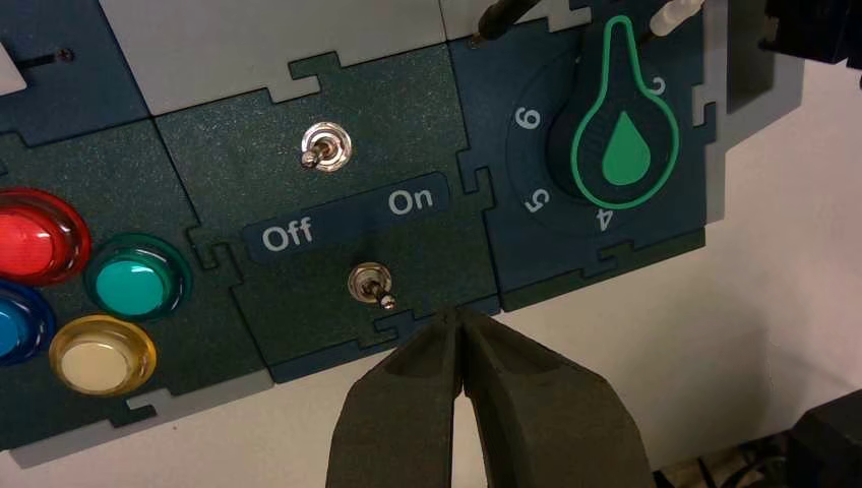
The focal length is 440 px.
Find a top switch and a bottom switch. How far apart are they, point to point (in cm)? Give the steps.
Top switch: pixel (326, 147), depth ≈ 15.2 cm
Bottom switch: pixel (371, 286), depth ≈ 17.0 cm
Offset in the image plane ≈ 5.1 cm
Depth offset = 17.0 − 15.2 = 1.8 cm
Straight-line distance = √(offset in the image plane² + depth offset²) = √(5.1² + 1.8²) = 5.4 cm
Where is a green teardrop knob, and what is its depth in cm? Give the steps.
Location: (621, 137)
Opposite edges: (571, 95), (679, 136)
Apparent size = √((679 − 571)² + (136 − 95)²) = 116 px
Actual size ≈ 4.0 cm
Distance from the camera = focal length × actual size ÷ apparent size = 440 × 4.0 ÷ 116 = 15.2 cm
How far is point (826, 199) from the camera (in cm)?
31.4
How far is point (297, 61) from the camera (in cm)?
14.1
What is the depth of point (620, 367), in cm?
32.7
